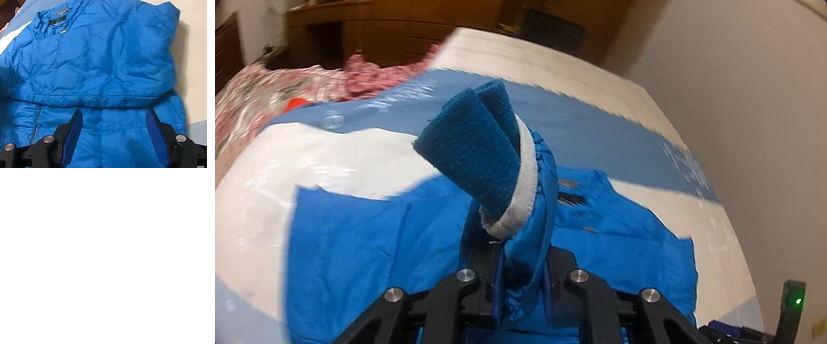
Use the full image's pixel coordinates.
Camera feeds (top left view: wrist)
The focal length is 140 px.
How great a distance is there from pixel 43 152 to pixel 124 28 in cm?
21.5

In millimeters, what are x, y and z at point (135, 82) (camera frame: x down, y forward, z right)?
(-2, 182, 42)

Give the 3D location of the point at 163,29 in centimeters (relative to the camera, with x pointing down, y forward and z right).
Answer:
(-7.5, 17.2, 8.3)

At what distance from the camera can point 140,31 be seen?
0.638 ft

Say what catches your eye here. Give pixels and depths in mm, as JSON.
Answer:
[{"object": "blue puffer jacket", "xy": [91, 61], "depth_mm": 225}]

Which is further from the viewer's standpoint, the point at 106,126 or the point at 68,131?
the point at 106,126

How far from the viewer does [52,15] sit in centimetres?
33.5

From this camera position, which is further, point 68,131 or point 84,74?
point 84,74

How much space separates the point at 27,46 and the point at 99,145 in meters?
0.289

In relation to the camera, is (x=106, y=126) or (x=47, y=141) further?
(x=106, y=126)

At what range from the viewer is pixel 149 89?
168 mm

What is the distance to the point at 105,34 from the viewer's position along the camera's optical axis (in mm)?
233

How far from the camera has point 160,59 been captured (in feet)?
0.546

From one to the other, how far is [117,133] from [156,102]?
6.3 centimetres

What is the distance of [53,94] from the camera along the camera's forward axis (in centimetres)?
22.7

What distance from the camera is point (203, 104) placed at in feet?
0.502

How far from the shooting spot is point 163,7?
18.5 cm

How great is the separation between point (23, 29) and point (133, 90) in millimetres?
377
